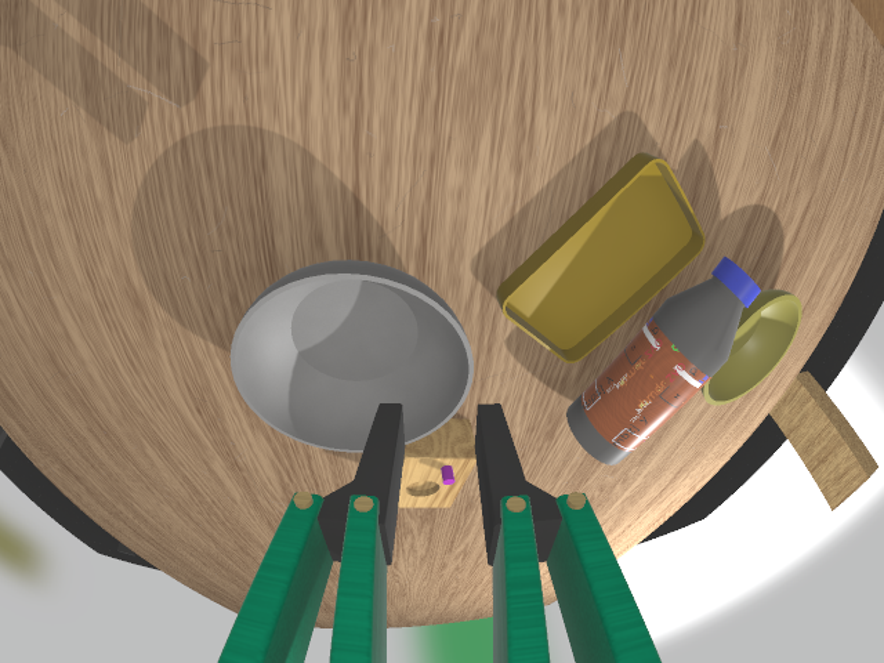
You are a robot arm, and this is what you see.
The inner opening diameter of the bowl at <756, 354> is 9.7cm.
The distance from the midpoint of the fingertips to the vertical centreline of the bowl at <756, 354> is 23.9cm.
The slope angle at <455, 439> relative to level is 90°.
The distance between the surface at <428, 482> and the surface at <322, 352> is 11.8cm.
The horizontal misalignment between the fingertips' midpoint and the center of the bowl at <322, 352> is 3.6cm.
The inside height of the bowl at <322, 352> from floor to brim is 3.3cm.
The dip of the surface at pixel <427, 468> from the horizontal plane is 0°.
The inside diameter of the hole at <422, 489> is 2.3cm.
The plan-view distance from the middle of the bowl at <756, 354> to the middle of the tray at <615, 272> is 15.3cm.
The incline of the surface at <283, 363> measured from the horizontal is 42°.
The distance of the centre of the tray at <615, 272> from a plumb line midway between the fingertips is 9.8cm.
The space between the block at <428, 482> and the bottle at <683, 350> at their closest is 6.0cm.
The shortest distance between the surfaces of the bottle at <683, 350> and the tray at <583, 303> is 1.0cm.
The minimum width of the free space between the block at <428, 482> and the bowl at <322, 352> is 1.8cm.
